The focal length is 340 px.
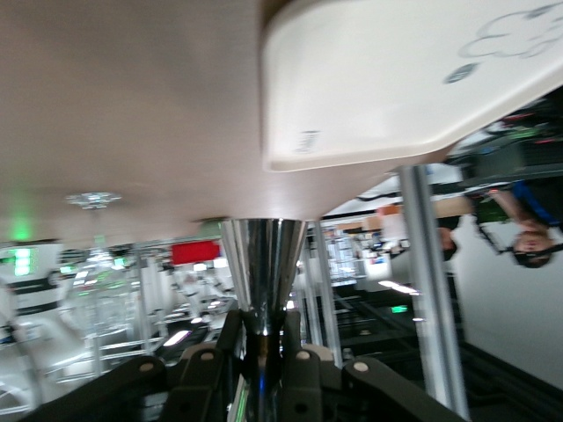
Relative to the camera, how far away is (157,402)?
0.106m

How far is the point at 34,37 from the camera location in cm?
14.8

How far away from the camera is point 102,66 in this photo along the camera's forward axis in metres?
0.176

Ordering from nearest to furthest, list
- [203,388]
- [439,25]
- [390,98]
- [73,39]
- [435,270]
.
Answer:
[203,388] → [73,39] → [439,25] → [390,98] → [435,270]

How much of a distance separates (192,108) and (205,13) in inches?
3.92

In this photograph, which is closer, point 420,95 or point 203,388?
point 203,388

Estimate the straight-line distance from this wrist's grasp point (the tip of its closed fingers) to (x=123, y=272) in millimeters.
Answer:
409

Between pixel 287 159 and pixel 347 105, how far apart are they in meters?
0.157

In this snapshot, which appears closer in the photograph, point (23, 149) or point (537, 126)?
point (23, 149)

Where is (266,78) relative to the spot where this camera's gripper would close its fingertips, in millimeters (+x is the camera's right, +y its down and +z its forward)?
(-1, -145, 41)

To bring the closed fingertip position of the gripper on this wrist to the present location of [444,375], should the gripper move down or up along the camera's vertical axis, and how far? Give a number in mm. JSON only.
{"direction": "down", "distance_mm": 175}

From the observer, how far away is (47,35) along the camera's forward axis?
0.148m

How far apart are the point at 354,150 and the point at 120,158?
26.5 cm

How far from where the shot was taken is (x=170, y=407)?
3.39 inches

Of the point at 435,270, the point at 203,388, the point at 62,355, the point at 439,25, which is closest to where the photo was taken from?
the point at 203,388

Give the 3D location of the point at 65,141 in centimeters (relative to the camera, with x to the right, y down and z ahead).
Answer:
(-17.5, -5.8, 27.1)

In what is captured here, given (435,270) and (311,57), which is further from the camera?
(435,270)

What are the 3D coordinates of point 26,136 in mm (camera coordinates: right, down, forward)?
(-190, -58, 249)

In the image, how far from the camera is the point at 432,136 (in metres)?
0.410

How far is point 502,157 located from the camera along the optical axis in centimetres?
47.5

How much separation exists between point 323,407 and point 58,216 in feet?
2.241

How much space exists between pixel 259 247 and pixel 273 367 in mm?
50

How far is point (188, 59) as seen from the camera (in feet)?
0.593

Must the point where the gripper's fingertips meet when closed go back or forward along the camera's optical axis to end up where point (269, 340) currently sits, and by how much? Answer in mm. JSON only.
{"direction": "back", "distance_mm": 23}

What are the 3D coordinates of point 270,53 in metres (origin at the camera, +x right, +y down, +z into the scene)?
(-0.007, -0.083, 0.175)

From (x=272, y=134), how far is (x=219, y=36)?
151mm

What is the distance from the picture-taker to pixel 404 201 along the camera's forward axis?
56.6cm
